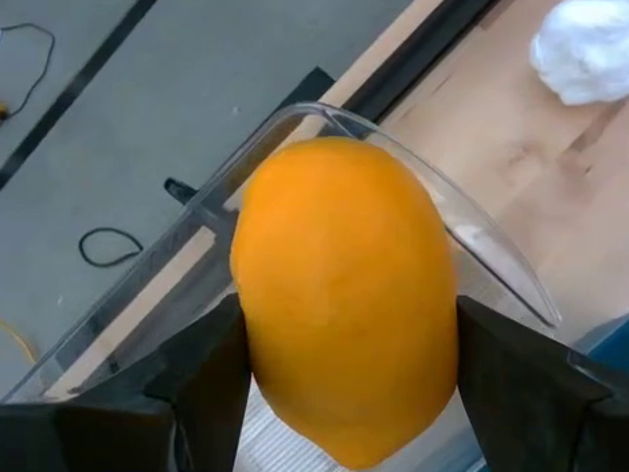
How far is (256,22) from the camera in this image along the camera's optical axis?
137.9 cm

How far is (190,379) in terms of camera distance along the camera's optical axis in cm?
6.5

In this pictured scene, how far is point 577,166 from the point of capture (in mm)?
251

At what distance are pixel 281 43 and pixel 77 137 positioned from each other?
80.3cm

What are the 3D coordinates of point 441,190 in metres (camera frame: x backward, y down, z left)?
(-0.175, -0.018, -0.051)

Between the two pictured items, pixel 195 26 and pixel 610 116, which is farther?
pixel 195 26

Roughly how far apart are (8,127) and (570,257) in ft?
6.49

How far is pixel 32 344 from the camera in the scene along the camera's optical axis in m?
1.43

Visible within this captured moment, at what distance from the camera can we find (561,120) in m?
0.26

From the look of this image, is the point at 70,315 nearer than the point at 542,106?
No

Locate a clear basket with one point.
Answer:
(467, 226)

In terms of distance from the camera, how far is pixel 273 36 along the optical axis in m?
1.35

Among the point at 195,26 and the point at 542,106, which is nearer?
the point at 542,106

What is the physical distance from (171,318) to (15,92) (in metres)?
1.84

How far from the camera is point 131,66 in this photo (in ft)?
4.96

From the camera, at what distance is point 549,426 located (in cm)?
6.6

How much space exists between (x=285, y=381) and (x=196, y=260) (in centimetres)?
20.8

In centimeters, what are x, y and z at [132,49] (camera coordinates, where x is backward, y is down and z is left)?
(-152.6, -65.6, 64.1)
